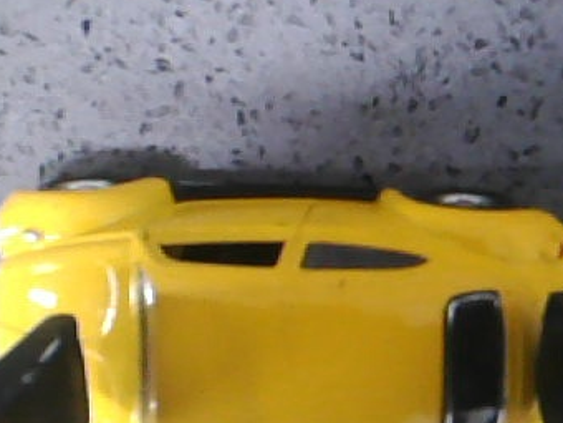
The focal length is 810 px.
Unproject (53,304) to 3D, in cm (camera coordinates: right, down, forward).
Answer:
(-3.6, 1.4, 13.1)

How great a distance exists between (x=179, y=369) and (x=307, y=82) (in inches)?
2.25

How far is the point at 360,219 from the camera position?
0.133 meters

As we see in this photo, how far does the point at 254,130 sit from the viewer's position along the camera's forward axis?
0.153m

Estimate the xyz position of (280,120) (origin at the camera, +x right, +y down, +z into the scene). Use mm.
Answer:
(0, -17, 151)

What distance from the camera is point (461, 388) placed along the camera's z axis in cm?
12.0

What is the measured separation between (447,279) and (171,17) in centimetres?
7.1

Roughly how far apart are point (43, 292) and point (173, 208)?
0.99 inches

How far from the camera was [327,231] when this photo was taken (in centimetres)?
12.9

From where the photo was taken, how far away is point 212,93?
0.153m

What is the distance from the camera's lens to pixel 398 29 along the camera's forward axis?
5.68 inches

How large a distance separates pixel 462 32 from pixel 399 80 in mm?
14

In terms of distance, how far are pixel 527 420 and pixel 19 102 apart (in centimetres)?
10.8

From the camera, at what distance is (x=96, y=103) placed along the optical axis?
157 mm

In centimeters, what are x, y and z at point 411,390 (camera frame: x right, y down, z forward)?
(1.9, 2.6, 11.9)

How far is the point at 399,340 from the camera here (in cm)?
11.9

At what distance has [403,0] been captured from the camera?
0.143m

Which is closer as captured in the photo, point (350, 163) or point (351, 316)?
point (351, 316)

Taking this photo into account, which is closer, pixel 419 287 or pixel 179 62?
pixel 419 287

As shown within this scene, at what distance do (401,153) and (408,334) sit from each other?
1.63 inches
